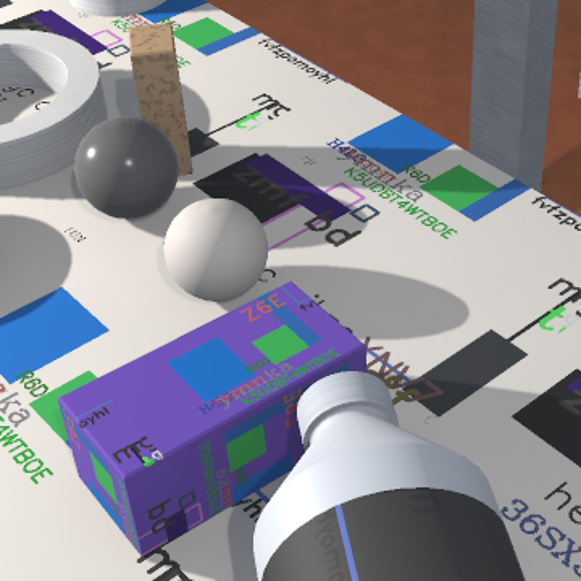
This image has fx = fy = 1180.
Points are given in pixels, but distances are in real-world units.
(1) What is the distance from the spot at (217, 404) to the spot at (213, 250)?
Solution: 0.086 m
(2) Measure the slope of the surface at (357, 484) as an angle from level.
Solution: 10 deg
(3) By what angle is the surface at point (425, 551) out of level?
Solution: 10 deg
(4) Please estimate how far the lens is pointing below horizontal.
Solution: 41 deg
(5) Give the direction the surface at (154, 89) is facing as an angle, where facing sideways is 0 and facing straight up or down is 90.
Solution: 0 deg
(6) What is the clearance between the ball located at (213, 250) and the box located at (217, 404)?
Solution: 0.032 m
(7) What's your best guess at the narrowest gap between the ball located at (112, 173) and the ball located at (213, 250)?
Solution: 0.028 m
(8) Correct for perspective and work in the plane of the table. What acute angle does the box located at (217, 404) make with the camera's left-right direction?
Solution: 35 deg
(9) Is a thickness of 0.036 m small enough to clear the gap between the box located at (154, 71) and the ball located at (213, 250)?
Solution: Yes
